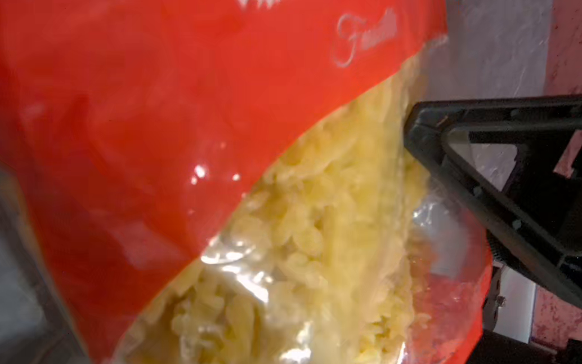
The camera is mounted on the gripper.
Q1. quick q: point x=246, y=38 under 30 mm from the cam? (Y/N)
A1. N.

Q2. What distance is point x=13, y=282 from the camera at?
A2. ~85 mm.

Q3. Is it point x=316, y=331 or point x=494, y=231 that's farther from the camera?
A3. Point x=494, y=231.

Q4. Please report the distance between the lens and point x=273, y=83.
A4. ~75 mm.

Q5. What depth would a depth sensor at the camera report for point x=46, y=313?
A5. ~91 mm.

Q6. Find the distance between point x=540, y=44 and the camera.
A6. ~419 mm.

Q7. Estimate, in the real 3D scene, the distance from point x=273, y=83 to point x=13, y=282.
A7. ~77 mm.

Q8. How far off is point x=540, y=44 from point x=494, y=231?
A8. ~358 mm.

